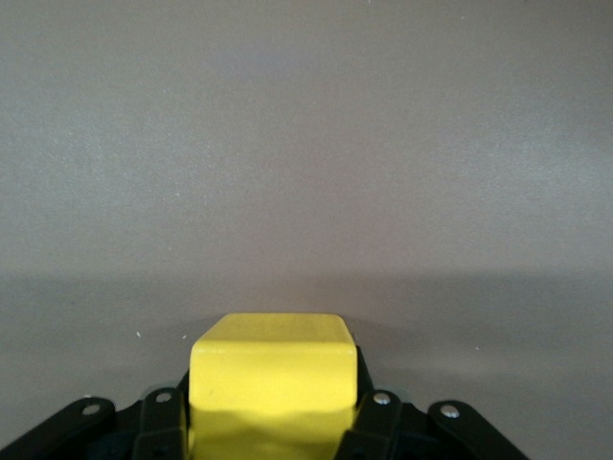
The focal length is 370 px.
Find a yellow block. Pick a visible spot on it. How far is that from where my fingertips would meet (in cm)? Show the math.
Where the fingertips would meet: pixel (284, 366), depth ≈ 16.4 cm
Yellow block: pixel (273, 376), depth ≈ 10.9 cm
Ahead = object depth − fingertip depth = 10.9 − 16.4 = -5.5 cm
Right of the fingertips ≈ 0.0 cm
Down from the fingertips ≈ -1.7 cm
Total distance = √(ahead² + right² + down²) = √((-5.5)² + 0.0² + (-1.7)²) = 5.8 cm
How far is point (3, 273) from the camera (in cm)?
15.9
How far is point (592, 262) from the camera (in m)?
0.153
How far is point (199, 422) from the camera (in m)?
0.109
